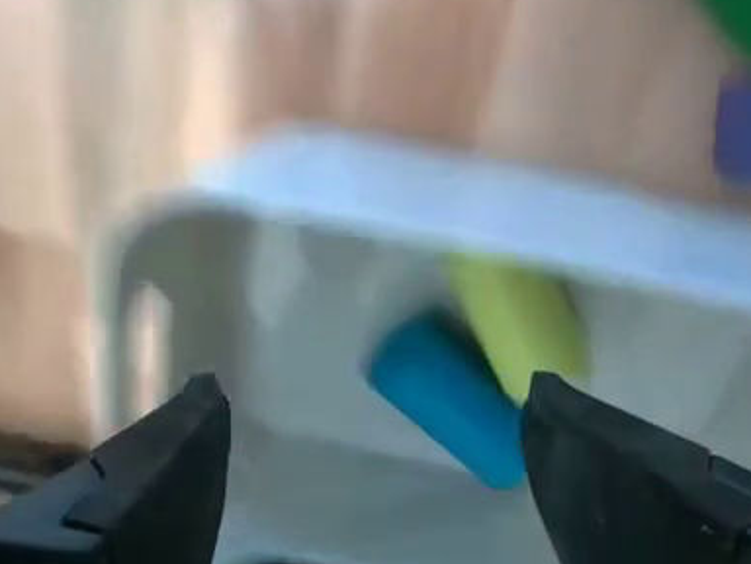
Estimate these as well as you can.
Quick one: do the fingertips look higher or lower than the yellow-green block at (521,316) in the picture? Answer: lower
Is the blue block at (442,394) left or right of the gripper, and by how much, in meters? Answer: right by 0.032 m
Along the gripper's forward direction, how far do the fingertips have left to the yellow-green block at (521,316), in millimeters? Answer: 82 mm
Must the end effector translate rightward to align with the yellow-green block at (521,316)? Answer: yes
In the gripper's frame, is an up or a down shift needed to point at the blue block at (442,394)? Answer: down
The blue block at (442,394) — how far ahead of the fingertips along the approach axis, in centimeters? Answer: 9.1 cm
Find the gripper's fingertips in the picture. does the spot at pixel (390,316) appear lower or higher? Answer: higher
